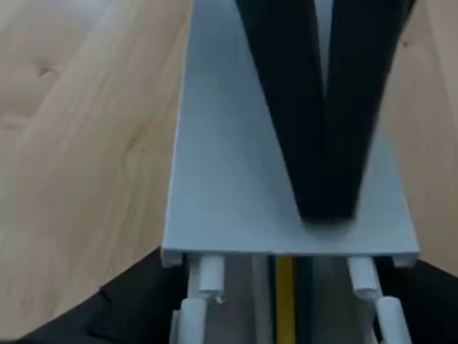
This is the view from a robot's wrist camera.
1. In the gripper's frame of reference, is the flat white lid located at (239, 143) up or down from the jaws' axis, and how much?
1.3 inches up
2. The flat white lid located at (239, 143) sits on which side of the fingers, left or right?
left
